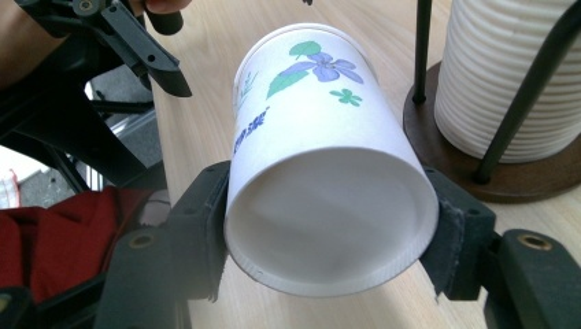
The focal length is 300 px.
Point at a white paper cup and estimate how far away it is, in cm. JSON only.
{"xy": [332, 210], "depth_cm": 6.3}
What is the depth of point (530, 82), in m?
0.093
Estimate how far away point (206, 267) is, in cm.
6.1
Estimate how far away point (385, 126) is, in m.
0.062
